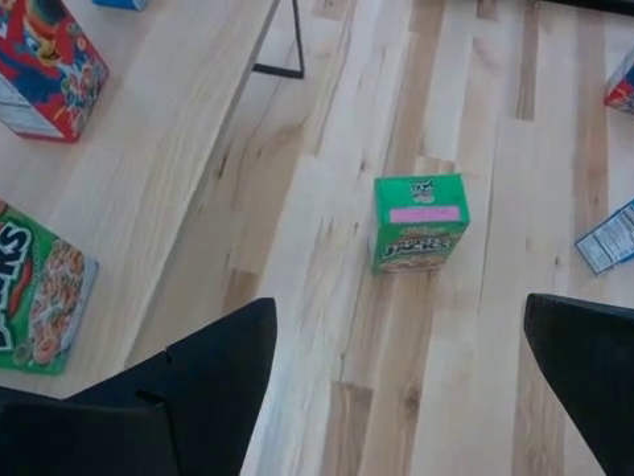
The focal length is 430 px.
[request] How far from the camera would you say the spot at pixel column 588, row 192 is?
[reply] About 458 mm.
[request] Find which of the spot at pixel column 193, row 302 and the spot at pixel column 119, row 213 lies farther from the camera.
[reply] The spot at pixel column 193, row 302 is the farther one.
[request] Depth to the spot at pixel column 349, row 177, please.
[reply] 481 mm.
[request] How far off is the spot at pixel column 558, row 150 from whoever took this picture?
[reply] That's 482 mm.
